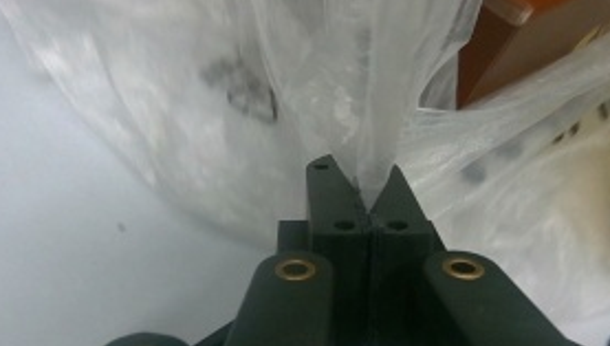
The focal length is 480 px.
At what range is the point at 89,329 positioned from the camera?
0.11 m

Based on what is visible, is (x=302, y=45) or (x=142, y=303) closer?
(x=142, y=303)

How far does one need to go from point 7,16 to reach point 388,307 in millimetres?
147

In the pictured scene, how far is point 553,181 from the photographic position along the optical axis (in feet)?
0.47

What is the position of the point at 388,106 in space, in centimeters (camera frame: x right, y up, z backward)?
(2.0, 1.6, -11.7)

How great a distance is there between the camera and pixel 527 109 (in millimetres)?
149

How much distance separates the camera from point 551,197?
0.14 m

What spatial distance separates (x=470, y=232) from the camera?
0.423 ft

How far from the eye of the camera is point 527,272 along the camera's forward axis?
0.12m

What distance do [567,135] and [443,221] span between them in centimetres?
6.2

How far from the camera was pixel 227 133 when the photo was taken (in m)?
0.14

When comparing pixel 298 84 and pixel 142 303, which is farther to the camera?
pixel 298 84

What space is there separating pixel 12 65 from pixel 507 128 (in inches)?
5.94

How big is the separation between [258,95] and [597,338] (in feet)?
0.37

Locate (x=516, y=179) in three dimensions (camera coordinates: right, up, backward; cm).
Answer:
(6.4, -0.2, -14.2)

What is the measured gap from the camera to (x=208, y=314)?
116 mm

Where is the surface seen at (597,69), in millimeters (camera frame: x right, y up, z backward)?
(101, 36, -164)

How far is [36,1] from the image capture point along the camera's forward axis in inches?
6.13

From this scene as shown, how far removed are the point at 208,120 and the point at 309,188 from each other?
53mm

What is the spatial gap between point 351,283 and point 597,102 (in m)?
0.13
